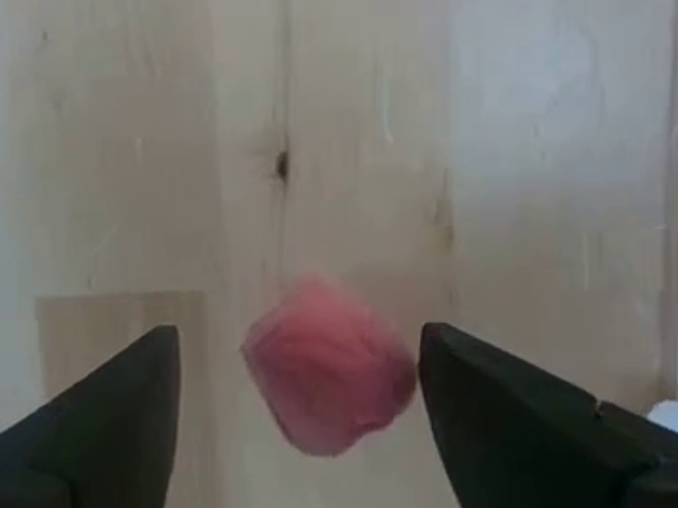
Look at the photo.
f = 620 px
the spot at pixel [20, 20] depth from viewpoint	11.8 centimetres
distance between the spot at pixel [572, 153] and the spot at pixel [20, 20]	11.4 centimetres
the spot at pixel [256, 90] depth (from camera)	12.3 centimetres
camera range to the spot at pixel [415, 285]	13.1 centimetres
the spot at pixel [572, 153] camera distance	12.8 centimetres
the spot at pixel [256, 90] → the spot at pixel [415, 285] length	5.1 centimetres
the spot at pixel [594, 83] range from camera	12.6 centimetres
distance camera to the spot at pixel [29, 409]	13.0 centimetres
